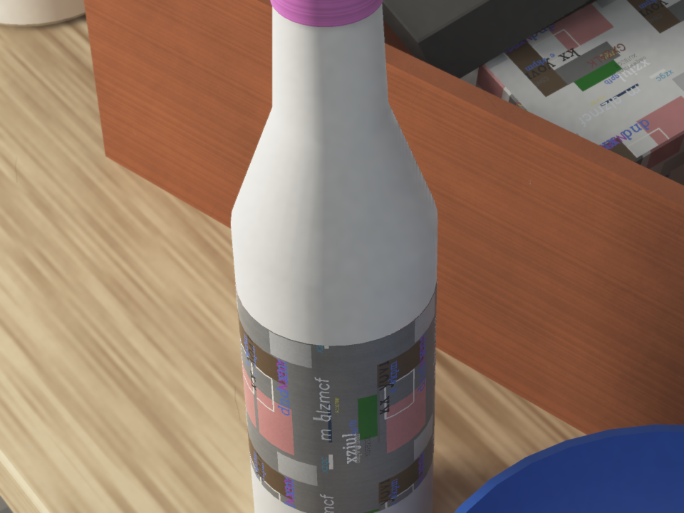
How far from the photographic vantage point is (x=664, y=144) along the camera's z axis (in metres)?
0.637

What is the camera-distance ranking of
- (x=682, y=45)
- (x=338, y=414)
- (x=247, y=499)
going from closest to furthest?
(x=338, y=414) < (x=247, y=499) < (x=682, y=45)

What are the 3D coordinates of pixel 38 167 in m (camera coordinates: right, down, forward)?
(-0.129, -0.038, 0.762)

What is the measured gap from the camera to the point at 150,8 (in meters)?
0.686

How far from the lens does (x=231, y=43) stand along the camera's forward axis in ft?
2.171

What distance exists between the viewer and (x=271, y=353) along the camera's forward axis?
1.717 ft

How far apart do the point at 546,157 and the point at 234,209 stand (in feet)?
0.377

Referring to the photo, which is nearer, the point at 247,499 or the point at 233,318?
the point at 247,499

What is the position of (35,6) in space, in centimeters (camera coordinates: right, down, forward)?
(-14.2, -11.6, 83.0)

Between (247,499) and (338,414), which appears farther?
(247,499)

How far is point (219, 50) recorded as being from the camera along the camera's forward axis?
2.197 feet

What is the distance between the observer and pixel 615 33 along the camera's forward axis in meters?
0.662

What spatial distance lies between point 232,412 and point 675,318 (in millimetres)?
169

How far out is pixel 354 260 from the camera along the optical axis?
49.5 cm

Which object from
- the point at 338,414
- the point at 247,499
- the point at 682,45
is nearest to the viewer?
the point at 338,414

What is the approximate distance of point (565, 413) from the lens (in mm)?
642

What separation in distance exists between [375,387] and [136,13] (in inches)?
9.13

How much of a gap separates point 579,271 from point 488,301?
51 millimetres

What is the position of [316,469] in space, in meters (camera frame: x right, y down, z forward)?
(-0.008, 0.065, 0.548)

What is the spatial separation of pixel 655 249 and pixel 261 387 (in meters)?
0.133

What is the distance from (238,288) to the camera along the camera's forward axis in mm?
526

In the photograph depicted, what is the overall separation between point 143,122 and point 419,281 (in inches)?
9.87
